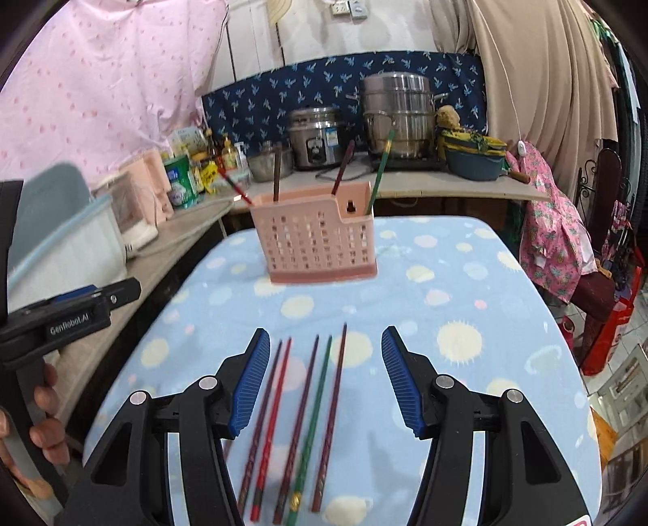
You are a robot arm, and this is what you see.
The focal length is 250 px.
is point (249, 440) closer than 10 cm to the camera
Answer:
No
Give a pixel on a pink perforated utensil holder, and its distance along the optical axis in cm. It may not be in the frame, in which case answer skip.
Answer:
(319, 239), 37.2 cm
